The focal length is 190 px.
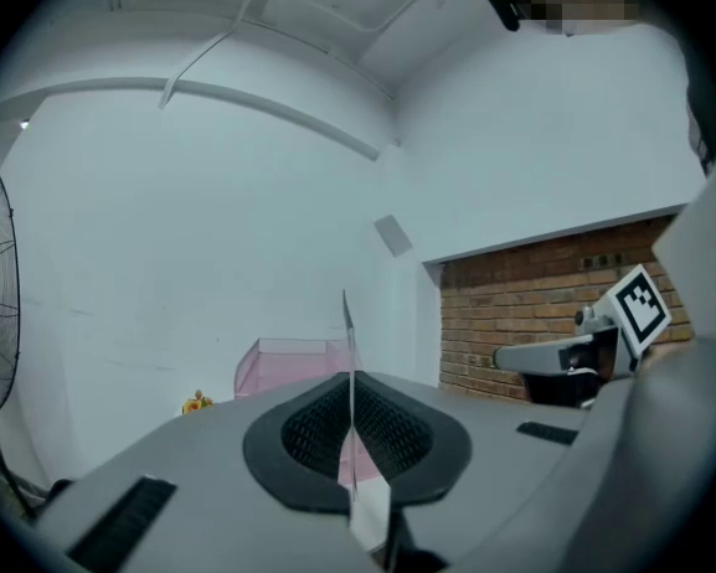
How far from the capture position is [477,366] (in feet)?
2.508

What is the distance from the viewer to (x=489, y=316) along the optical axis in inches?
29.90

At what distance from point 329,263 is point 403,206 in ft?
1.663

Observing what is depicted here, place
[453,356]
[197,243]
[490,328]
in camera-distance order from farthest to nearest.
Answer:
[453,356]
[490,328]
[197,243]

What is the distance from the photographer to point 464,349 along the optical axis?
83.2cm

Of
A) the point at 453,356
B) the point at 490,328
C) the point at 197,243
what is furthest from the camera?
the point at 453,356

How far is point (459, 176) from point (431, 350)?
88.8 centimetres

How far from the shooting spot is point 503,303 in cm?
71.8

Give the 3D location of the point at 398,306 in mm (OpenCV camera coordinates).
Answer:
(215, 107, 964)

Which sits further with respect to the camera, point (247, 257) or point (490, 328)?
point (490, 328)

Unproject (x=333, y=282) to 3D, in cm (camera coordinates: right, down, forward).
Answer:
(-10.9, -1.9, 81.3)

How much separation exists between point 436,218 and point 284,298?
2.635 ft

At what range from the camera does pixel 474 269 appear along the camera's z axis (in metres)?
0.846

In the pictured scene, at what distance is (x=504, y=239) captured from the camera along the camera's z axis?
62.2 centimetres

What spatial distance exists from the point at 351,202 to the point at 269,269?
54.8 centimetres

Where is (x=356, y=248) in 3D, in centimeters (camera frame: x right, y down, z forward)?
(-0.6, -18.7, 90.9)

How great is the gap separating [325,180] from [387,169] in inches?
15.45

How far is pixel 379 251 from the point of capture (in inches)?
39.19

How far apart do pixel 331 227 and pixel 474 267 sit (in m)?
0.723

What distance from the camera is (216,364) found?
510 millimetres

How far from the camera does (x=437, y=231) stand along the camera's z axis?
2.853 feet

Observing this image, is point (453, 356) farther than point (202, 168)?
Yes

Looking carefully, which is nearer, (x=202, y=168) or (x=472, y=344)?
(x=202, y=168)
